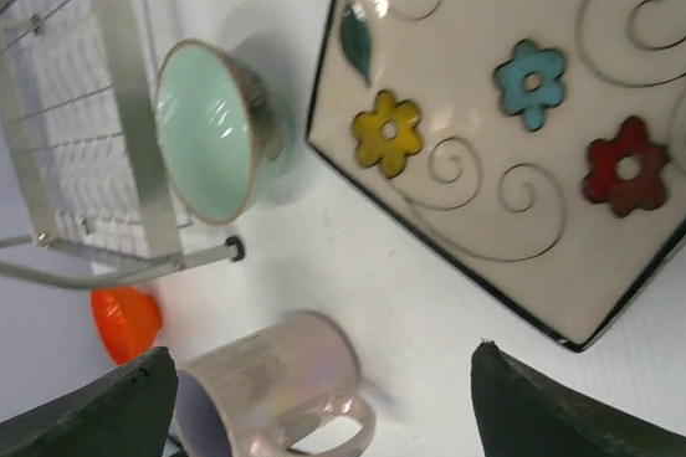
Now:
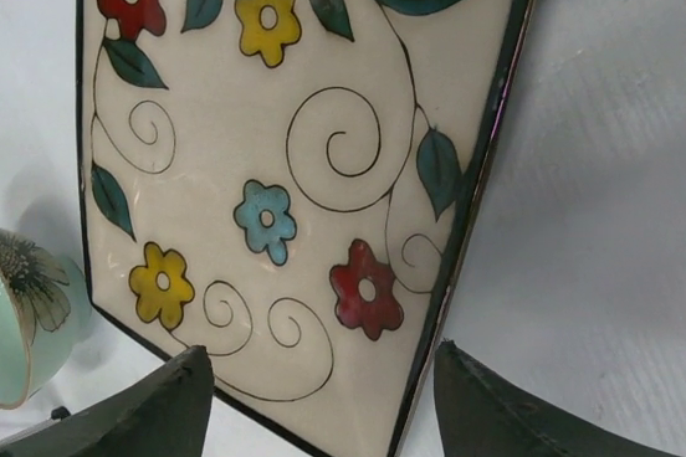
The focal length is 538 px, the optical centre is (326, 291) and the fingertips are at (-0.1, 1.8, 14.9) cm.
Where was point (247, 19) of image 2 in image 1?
out of view
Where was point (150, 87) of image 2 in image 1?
out of view
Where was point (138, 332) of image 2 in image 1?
[352, 175]
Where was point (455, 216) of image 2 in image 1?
out of view
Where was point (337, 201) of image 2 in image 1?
[624, 74]
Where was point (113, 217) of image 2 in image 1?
[355, 59]
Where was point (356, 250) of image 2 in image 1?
[629, 127]
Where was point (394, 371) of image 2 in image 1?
[635, 250]
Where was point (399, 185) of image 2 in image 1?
out of view
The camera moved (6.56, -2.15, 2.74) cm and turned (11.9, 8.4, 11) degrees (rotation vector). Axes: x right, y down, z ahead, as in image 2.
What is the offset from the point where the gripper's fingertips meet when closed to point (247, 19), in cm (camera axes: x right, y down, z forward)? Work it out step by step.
Same point in image 1: out of view, so can't triangulate
Estimated depth ≈ 21.0 cm
Right of the camera = (x − centre x) × depth ÷ focal length = (247 − 326) × 21.0 ÷ 538 = -3.1 cm
Down from the camera = (y − centre y) × depth ÷ focal length = (19 − 291) × 21.0 ÷ 538 = -10.6 cm
Offset = (right, down, depth) − fingertips = (-3.1, -10.6, 21.0) − (-0.1, 1.8, 14.9) = (-3.0, -12.4, 6.1) cm
Would closing now pinch that exact spot? no
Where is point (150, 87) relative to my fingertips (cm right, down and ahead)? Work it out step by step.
Same point in image 1: out of view, so can't triangulate
Estimated depth ≈ 25.2 cm
Right of the camera = (x − centre x) × depth ÷ focal length = (150 − 326) × 25.2 ÷ 538 = -8.2 cm
Down from the camera = (y − centre y) × depth ÷ focal length = (87 − 291) × 25.2 ÷ 538 = -9.6 cm
Offset = (right, down, depth) − fingertips = (-8.2, -9.6, 25.2) − (-0.1, 1.8, 14.9) = (-8.1, -11.4, 10.3) cm
Would closing now pinch that exact spot? no
